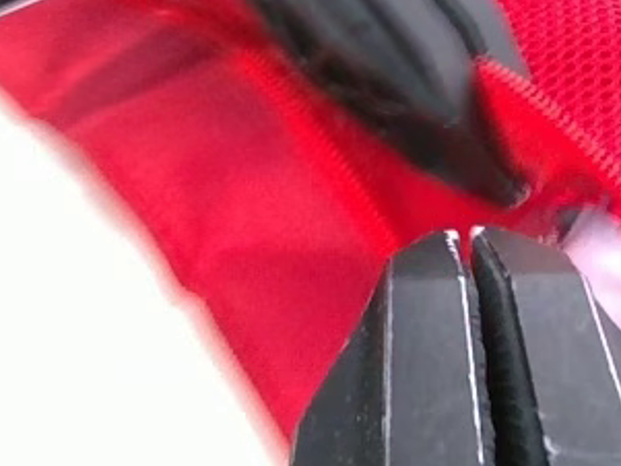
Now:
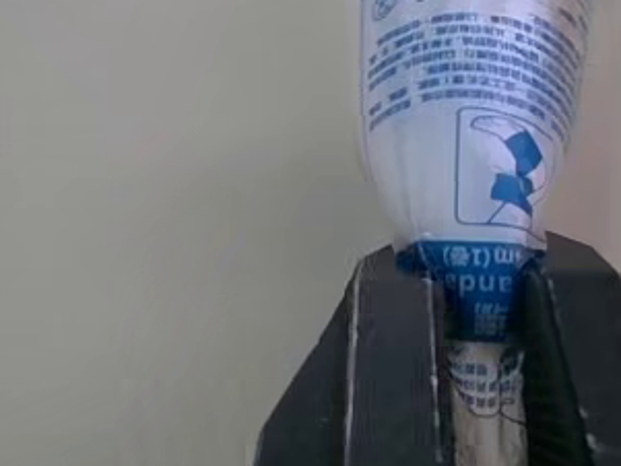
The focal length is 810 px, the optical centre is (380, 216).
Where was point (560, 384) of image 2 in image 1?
on the gripper
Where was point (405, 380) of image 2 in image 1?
on the gripper
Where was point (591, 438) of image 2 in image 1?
on the gripper
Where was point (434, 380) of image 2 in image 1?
on the gripper
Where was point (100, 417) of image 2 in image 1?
out of view
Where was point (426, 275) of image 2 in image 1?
on the gripper
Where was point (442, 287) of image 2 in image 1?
on the gripper
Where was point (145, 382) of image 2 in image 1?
out of view
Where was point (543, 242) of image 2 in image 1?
on the gripper
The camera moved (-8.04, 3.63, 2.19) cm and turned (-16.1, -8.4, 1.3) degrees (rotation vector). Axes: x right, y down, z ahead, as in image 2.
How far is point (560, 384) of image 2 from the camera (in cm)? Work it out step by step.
Same point in image 1: it moves with the camera, so can't triangulate
Depth by eye ≈ 6.7 cm
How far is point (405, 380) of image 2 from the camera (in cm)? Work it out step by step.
Same point in image 1: it moves with the camera, so can't triangulate
Depth by eye ≈ 6.7 cm
